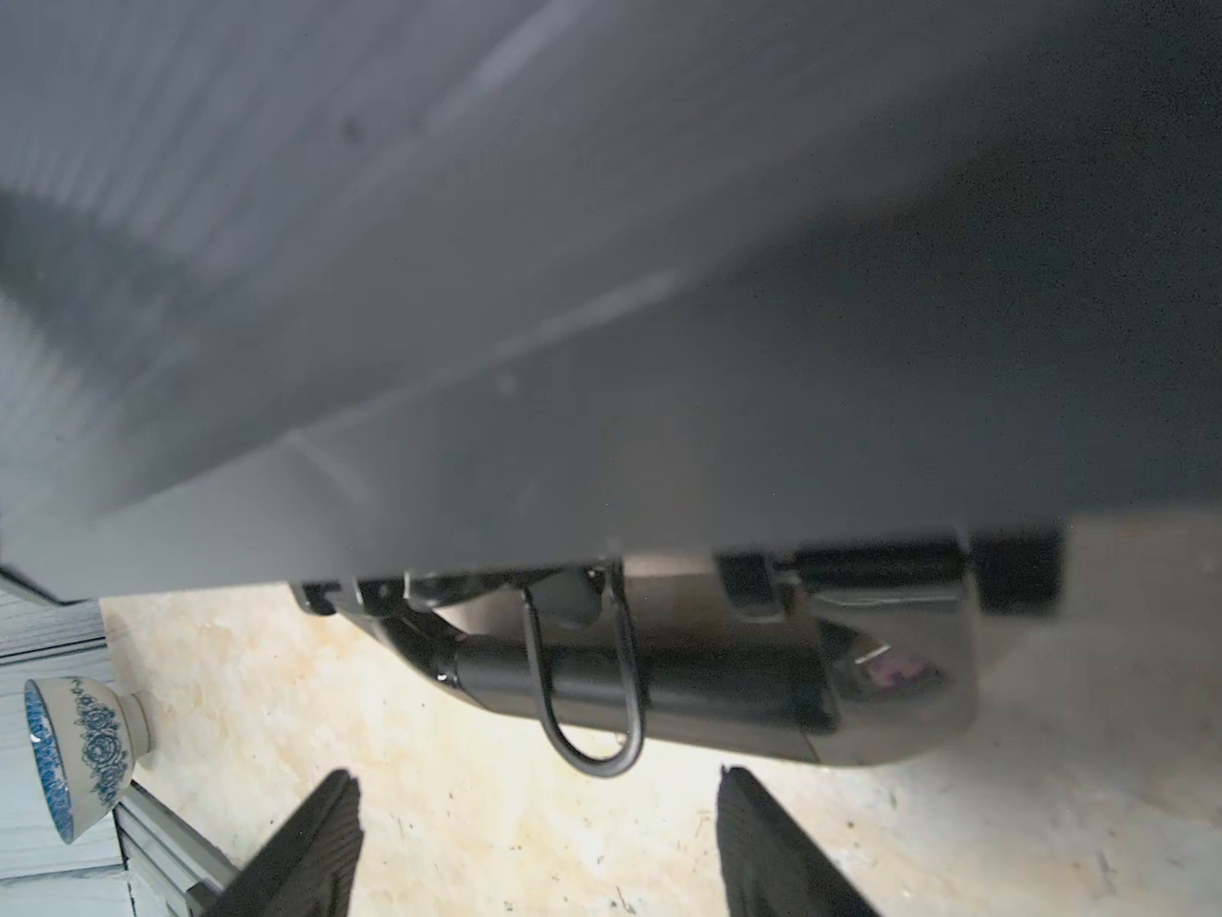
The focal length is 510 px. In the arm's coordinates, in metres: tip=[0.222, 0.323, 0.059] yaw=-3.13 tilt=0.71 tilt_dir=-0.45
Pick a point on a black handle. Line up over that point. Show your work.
Black handle: pixel (634, 687)
Spot straight below the gripper: (606, 713)
Gap right in the image ~ 0.007 m
Gap up in the image ~ 0.009 m
Image right, in the arm's axes = (cos(yaw), sin(yaw)) = (cos(-3.13), sin(-3.13)) = (-1.000, -0.012)
Image up, in the arm's axes = (-sin(yaw), cos(yaw)) = (0.012, -1.000)
Move = gap right * image right + gap up * image up = 0.007 * (-1.000, -0.012) + 0.009 * (0.012, -1.000) = (-0.007, -0.009) m
New position = tip + move = (0.222, 0.323) + (-0.007, -0.009) = (0.215, 0.314) m
Length of the move = sqrt((-0.007)**2 + (-0.009)**2) = 0.011 m
Already lined up (within 0.02 m)? 0.011 < 0.02, so yes
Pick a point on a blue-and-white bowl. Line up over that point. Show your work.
Blue-and-white bowl: pixel (85, 746)
Spot straight below the gripper: (606, 713)
Gap right in the image ~ -0.399 m
Gap up in the image ~ -0.171 m
Image right, in the arm's axes = (cos(yaw), sin(yaw)) = (cos(-3.13), sin(-3.13)) = (-1.000, -0.012)
Image up, in the arm's axes = (-sin(yaw), cos(yaw)) = (0.012, -1.000)
Move = gap right * image right + gap up * image up = -0.399 * (-1.000, -0.012) + (-0.171) * (0.012, -1.000) = (0.397, 0.176) m
New position = tip + move = (0.222, 0.323) + (0.397, 0.176) = (0.619, 0.499) m
Length of the move = sqrt(0.397**2 + 0.176**2) = 0.434 m
Already lined up (within 0.02 m)? 0.434 >= 0.02, so no
